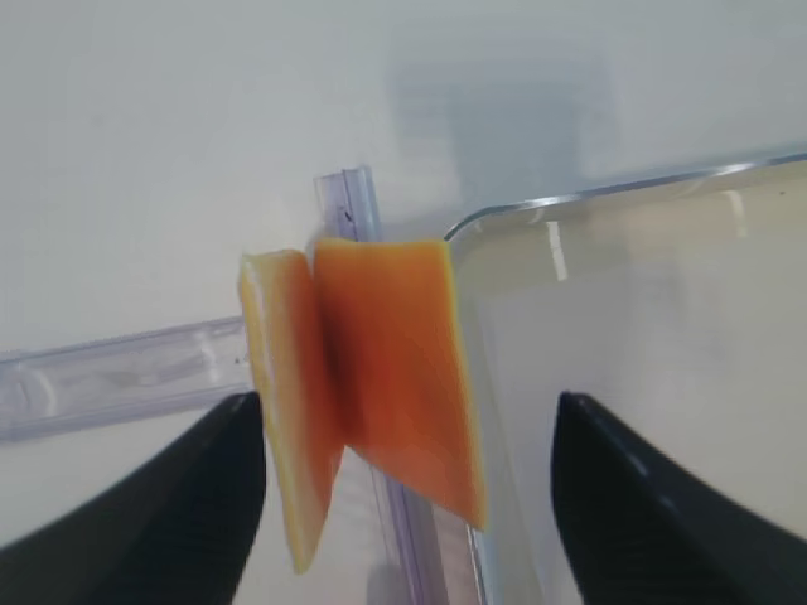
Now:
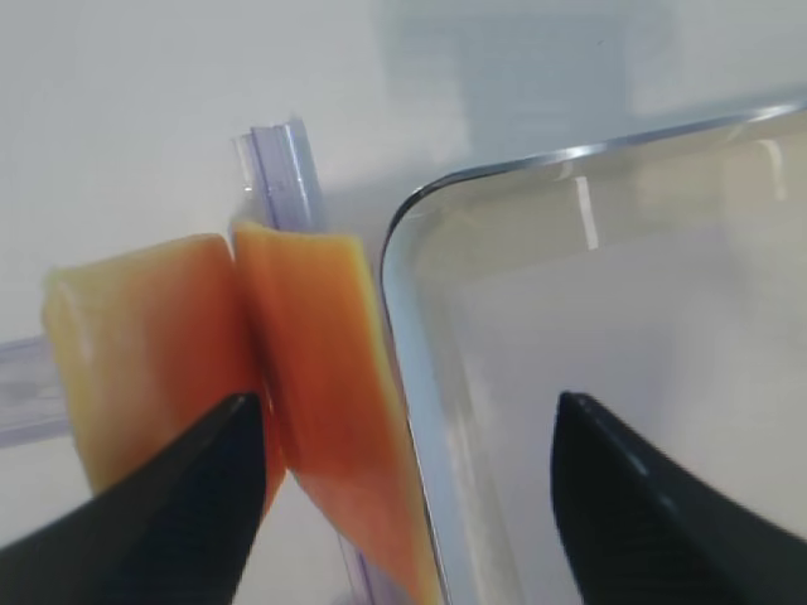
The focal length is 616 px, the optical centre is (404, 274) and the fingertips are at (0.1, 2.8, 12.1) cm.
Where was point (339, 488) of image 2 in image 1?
[408, 450]
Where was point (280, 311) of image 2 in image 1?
[367, 306]
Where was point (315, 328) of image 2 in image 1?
[400, 315]
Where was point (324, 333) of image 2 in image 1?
[409, 318]
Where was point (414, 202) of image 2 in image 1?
[459, 228]
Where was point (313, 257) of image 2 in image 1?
[405, 259]
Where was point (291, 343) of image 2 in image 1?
[373, 331]
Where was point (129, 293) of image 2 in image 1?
[278, 279]
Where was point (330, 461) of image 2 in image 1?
[404, 431]
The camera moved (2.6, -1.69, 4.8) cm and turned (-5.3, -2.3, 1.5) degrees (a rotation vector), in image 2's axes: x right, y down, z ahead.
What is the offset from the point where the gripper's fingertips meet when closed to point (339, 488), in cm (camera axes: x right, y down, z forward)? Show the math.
Match in image 1: (408, 450)
Lens distortion: small
Corrected for the turn = (408, 450) rotated by (5.3, 2.3, -1.5) degrees = (436, 389)
Disparity in y = 389 - 488 = -99 px
Pixels from centre = 389 - 274 = 115 px
Depth = (focal length * move down - pixels from centre * move ahead) / disparity = (616 * (-1.69) - 115 * 4.8) / (-99) = (-1041.04 - 552) / (-99) = -1593.04 / (-99) = 16.1 cm
Right of the camera = (x - centre x) * depth / focal length = (339 - 404) * 16.1 / 616 = -1.7 cm
Down from the camera = (y - centre y) * depth / focal length = (488 - 274) * 16.1 / 616 = 5.6 cm
From the fingertips = (right, down, depth) - fingertips = (-1.7, 5.6, 16.1) - (0.1, 2.8, 12.1) = (-1.8, 2.8, 4.0) cm
Between the fingers? no
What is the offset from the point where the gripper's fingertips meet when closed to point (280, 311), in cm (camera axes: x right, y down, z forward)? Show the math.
Match in image 1: (367, 306)
Lens distortion: small
Corrected for the turn = (367, 306) rotated by (5.3, 2.3, -1.5) degrees = (392, 250)
Disparity in x = 392 - 280 = 112 px
Pixels from centre = 392 - 404 = -12 px
Depth = (focal length * move right - pixels from centre * move ahead) / disparity = (616 * 2.6 - (-12) * 4.8) / 112 = (1601.6 - (-57.6)) / 112 = 1659.2 / 112 = 14.8 cm
Right of the camera = (x - centre x) * depth / focal length = (280 - 404) * 14.8 / 616 = -3.0 cm
Down from the camera = (y - centre y) * depth / focal length = (311 - 274) * 14.8 / 616 = 0.9 cm
From the fingertips = (right, down, depth) - fingertips = (-3.0, 0.9, 14.8) - (0.1, 2.8, 12.1) = (-3.1, -1.9, 2.7) cm
Between the fingers? no
